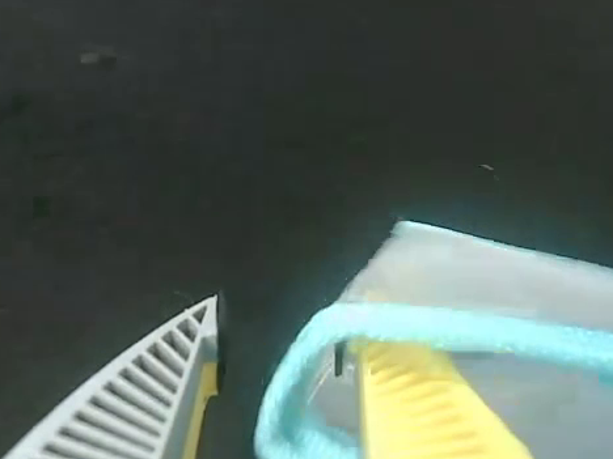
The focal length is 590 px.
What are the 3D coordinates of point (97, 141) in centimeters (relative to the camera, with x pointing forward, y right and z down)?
(32.0, -11.3, -4.8)

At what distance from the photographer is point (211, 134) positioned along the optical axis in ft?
1.082

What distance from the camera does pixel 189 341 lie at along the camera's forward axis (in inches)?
4.63

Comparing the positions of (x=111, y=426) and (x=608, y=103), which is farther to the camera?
(x=608, y=103)

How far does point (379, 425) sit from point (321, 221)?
221mm

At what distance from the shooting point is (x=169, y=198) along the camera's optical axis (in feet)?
1.013

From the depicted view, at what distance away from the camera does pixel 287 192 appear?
317mm

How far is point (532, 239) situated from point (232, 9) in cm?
22.7

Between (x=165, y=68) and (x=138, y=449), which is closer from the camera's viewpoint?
(x=138, y=449)

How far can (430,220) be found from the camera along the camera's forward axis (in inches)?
12.56

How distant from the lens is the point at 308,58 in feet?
1.192

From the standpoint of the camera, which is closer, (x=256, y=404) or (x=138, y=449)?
(x=138, y=449)

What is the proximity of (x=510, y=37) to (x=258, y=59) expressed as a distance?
0.164 m

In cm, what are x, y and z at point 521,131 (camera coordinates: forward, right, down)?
(35.4, 12.6, -5.8)

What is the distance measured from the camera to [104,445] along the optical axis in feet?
0.292

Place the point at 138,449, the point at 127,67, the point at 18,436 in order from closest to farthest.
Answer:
the point at 138,449 → the point at 18,436 → the point at 127,67

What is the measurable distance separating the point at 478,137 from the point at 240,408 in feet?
0.668

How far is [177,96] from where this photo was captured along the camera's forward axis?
34.0 cm

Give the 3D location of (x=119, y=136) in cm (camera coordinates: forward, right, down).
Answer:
(32.4, -10.2, -5.1)

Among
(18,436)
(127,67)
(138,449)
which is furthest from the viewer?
(127,67)

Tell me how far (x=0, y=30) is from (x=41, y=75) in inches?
1.73

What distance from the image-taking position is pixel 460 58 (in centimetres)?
37.6

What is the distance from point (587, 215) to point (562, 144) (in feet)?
0.153
